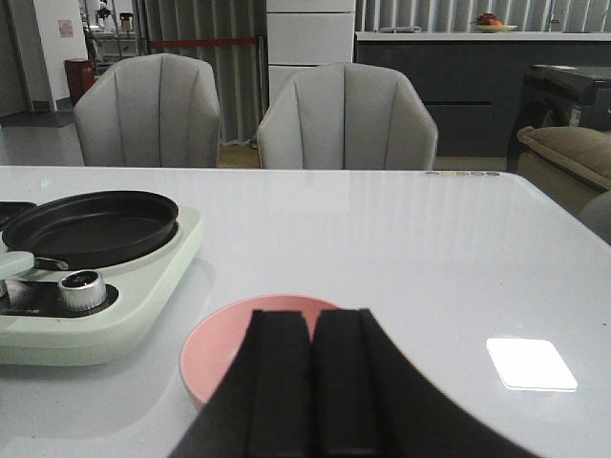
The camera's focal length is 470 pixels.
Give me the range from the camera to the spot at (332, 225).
around 0.686 m
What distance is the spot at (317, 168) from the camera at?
around 1.332 m
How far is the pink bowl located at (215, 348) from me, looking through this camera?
around 0.358 m
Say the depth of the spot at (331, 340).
around 0.102 m
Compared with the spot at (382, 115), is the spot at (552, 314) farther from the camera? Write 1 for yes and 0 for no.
0
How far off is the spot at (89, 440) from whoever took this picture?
around 0.329 m
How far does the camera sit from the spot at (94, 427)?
around 0.340 m
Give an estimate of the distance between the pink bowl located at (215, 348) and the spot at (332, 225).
around 0.357 m
